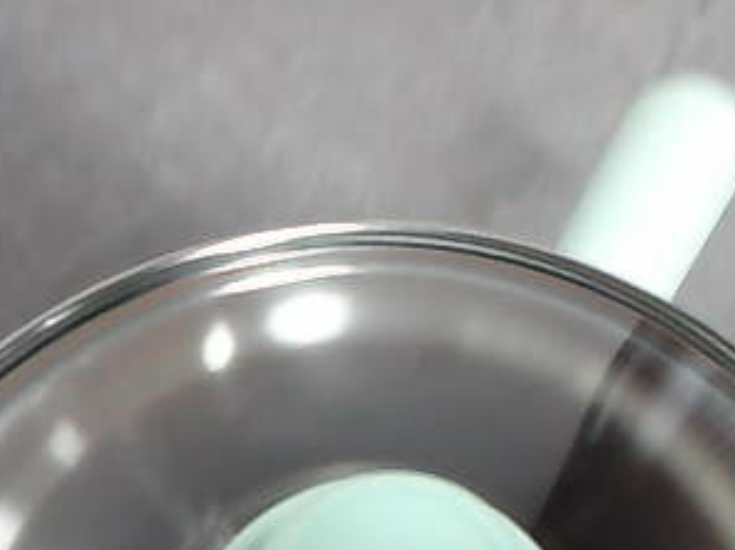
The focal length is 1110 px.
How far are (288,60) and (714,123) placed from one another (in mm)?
198

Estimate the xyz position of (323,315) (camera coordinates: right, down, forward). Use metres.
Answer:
(-0.007, 0.007, 0.185)

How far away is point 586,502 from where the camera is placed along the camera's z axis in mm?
186

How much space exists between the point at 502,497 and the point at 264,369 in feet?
0.155

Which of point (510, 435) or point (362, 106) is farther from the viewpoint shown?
point (362, 106)

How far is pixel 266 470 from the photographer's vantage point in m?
0.187

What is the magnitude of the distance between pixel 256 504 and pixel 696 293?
0.791 feet

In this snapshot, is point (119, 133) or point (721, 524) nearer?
point (721, 524)

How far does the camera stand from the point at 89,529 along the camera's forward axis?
17.8 cm

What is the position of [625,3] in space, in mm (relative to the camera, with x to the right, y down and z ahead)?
(100, -105, 440)

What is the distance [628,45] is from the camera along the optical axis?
1.411 feet

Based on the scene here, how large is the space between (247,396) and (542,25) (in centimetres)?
28.8

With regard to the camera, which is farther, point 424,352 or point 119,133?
point 119,133

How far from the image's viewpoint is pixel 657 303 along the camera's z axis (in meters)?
0.180

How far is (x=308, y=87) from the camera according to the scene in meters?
0.415

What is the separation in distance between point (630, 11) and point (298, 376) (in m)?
0.302

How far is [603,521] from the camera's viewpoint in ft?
0.604

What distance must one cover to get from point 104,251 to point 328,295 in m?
0.209

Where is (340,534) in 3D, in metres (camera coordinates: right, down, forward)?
(-0.003, 0.027, 0.113)

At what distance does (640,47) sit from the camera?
42.9 centimetres

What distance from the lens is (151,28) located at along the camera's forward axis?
426 mm
